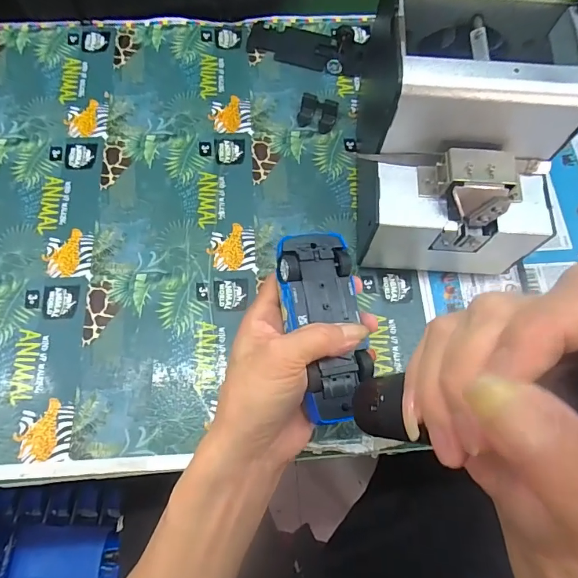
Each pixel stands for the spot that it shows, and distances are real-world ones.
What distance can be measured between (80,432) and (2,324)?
114mm

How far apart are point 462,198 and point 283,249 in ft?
0.41

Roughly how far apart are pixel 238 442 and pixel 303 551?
0.32 m

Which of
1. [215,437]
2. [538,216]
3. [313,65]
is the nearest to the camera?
[215,437]

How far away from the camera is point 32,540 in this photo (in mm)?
812

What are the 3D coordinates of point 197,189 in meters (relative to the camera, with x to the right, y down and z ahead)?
(-0.085, -0.092, 0.384)

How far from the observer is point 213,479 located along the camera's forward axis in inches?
9.85

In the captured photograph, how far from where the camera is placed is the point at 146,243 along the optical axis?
1.194 feet

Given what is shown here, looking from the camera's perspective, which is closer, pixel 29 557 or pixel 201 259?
pixel 201 259

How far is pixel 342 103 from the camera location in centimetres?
42.3

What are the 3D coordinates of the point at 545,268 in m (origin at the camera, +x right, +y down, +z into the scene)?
(0.227, -0.018, 0.366)

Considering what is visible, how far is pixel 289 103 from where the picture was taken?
1.385ft

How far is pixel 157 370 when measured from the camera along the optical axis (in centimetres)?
32.7

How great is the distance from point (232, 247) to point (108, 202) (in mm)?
122

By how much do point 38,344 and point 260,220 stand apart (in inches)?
8.28

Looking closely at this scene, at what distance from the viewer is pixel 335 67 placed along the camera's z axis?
42.4cm

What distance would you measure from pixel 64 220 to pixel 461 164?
1.084 ft

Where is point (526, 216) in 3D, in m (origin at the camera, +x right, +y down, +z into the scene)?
(0.167, -0.051, 0.290)

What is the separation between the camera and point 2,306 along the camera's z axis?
0.34 m

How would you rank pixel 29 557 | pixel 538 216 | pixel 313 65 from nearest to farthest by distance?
pixel 538 216, pixel 313 65, pixel 29 557

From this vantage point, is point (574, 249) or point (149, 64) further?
point (149, 64)

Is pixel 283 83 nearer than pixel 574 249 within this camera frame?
No

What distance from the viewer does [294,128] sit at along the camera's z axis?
41.0cm
